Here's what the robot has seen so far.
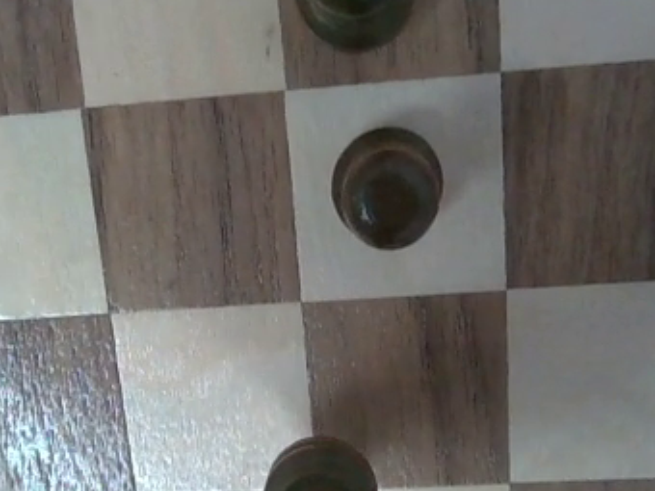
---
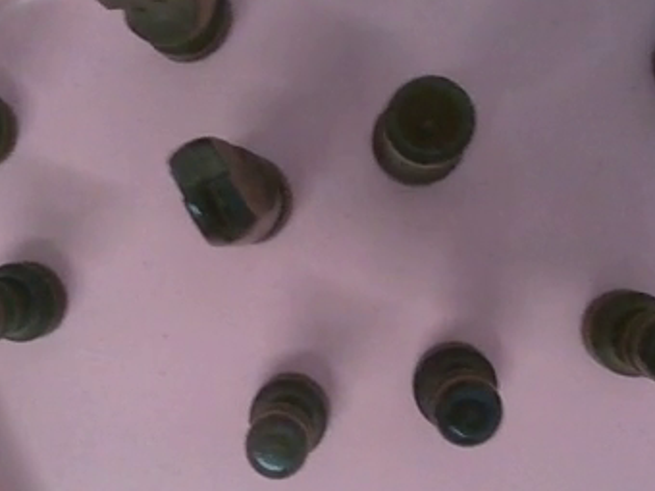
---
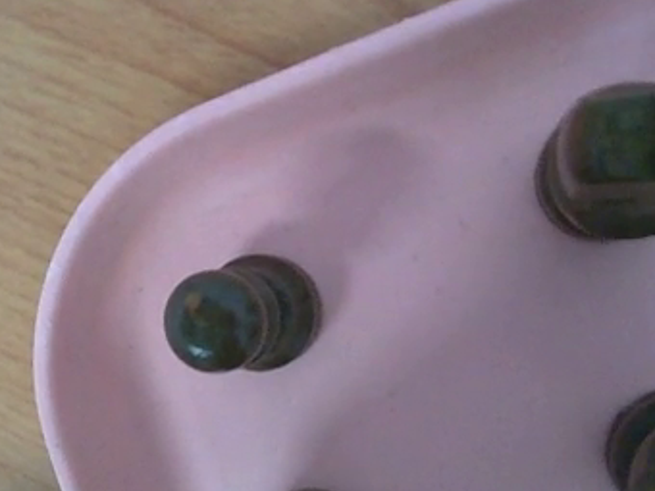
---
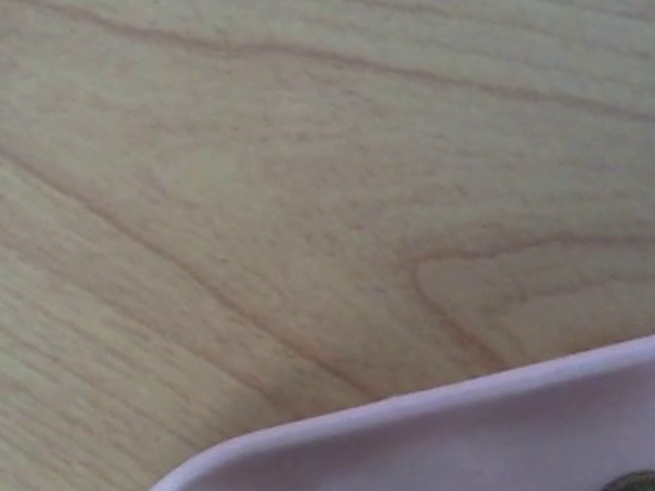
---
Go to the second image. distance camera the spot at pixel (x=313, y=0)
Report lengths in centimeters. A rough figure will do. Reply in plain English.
14 cm from the camera.
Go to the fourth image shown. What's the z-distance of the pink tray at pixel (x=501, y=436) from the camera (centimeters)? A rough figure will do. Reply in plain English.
10 cm or so.
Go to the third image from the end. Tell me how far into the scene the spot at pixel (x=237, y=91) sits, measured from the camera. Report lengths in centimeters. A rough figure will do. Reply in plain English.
Depth: 15 cm.
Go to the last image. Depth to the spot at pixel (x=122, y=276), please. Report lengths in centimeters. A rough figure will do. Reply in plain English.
Depth: 12 cm.
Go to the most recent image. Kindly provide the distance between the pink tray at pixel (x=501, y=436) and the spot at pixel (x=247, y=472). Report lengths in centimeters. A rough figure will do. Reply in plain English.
It comes to 3 cm.
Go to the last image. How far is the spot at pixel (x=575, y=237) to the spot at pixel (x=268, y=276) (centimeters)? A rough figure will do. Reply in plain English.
That's roughly 4 cm.
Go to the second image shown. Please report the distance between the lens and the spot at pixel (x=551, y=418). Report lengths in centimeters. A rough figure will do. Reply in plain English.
Roughly 14 cm.
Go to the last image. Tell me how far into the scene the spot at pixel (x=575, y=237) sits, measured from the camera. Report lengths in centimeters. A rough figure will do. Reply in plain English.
10 cm or so.
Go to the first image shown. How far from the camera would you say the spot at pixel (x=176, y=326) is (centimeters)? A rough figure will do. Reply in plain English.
Approximately 11 cm.
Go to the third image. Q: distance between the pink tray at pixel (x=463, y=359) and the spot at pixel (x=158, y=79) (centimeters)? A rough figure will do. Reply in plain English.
About 6 cm, straight-line.
